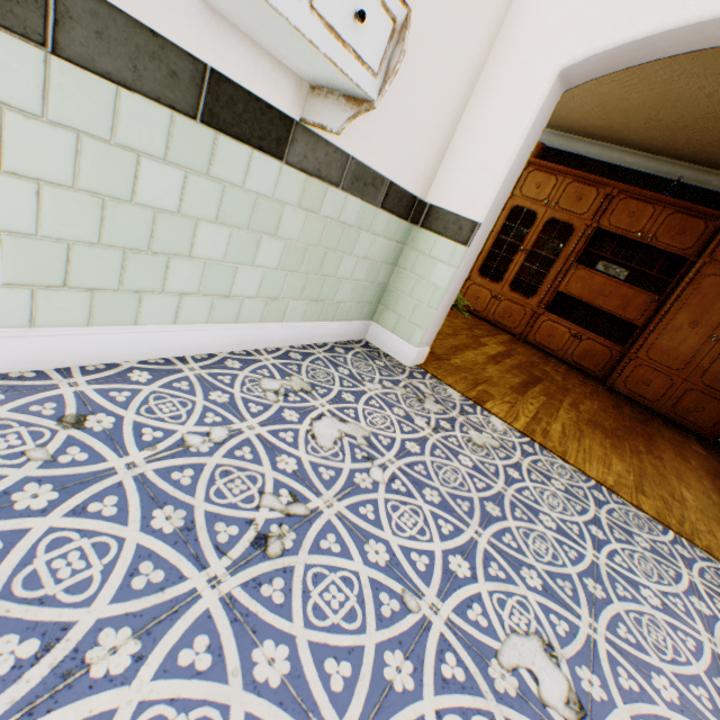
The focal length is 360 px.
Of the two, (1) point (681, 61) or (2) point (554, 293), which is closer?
(1) point (681, 61)

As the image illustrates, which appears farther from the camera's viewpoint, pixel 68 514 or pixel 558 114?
pixel 558 114

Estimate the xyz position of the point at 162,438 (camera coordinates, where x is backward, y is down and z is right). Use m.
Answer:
(-1.21, 0.26, -0.67)

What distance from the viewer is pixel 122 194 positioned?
118 cm

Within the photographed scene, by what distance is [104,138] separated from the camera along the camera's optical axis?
1075 mm

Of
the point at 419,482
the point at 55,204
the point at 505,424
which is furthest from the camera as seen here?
the point at 505,424

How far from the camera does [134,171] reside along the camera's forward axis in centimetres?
117

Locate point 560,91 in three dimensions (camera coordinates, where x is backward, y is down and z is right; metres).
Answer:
(-2.25, -1.68, 1.26)

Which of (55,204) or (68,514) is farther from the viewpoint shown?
(55,204)

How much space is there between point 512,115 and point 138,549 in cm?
280

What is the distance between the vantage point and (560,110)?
5.23 metres

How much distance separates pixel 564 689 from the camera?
992 mm

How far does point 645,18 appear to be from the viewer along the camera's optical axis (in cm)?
184

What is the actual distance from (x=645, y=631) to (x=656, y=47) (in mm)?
2791

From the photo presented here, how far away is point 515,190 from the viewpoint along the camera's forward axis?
19.3 ft

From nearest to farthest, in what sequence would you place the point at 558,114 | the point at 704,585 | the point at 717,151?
the point at 704,585
the point at 717,151
the point at 558,114

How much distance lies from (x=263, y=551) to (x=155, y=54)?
147cm

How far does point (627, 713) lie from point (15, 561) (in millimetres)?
1592

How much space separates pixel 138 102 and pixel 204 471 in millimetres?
1154

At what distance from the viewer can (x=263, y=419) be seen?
1.52 metres

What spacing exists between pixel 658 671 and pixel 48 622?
1.72 meters

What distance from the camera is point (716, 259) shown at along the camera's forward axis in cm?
448

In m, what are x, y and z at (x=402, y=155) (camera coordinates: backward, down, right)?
(-2.13, -1.21, 0.25)
